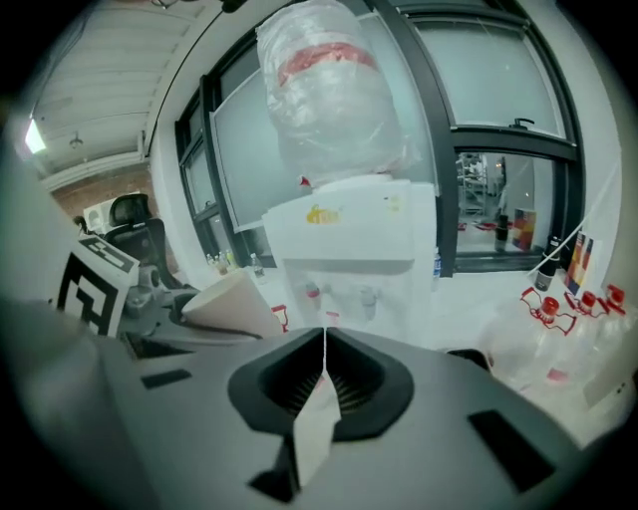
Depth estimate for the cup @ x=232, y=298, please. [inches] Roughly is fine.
5 in

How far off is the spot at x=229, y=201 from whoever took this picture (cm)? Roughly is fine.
123 cm

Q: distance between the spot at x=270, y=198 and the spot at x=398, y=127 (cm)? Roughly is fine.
102 cm

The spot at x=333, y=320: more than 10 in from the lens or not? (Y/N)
Y

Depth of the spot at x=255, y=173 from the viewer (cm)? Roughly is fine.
101 cm

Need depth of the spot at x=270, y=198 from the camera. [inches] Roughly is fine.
41 in

